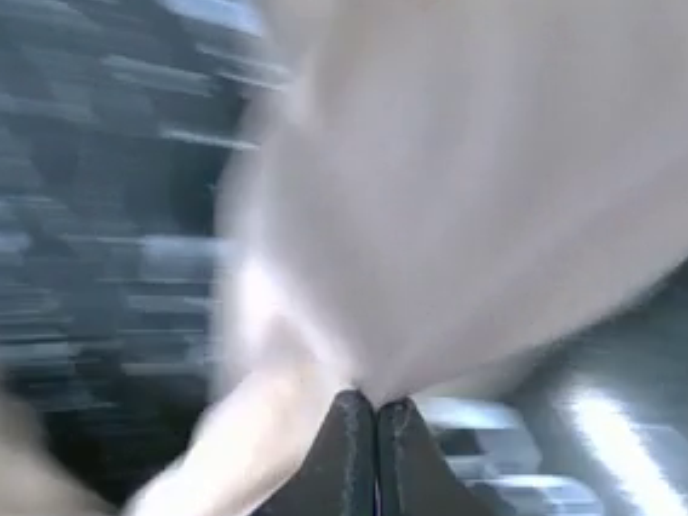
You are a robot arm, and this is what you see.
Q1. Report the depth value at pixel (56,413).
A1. 470 millimeters

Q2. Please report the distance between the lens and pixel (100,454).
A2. 459 millimeters

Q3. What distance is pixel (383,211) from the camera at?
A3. 353 millimeters

